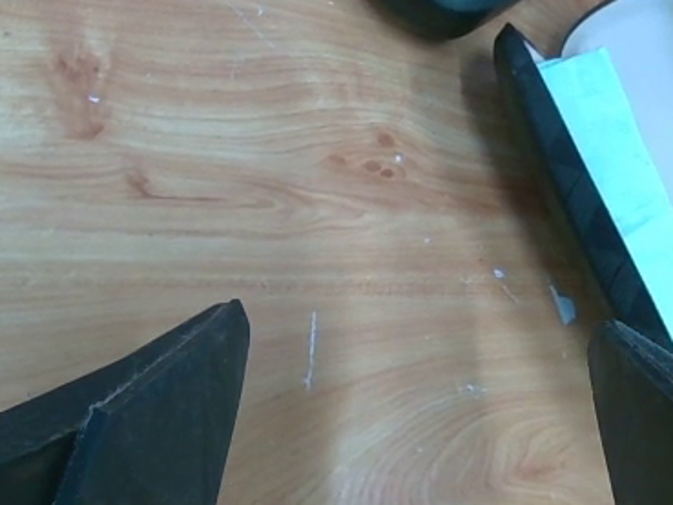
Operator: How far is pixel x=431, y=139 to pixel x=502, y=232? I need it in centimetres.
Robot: About 4.0 cm, straight-line.
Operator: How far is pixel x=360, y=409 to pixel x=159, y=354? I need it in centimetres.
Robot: About 10.2 cm, straight-line.
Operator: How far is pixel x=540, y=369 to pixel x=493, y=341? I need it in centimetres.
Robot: About 2.0 cm, straight-line.
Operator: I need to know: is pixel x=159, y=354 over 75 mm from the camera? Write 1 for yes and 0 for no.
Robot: 1
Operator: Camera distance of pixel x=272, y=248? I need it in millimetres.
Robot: It's about 211 mm away.
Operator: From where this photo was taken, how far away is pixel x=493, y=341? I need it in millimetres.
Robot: 230 mm.
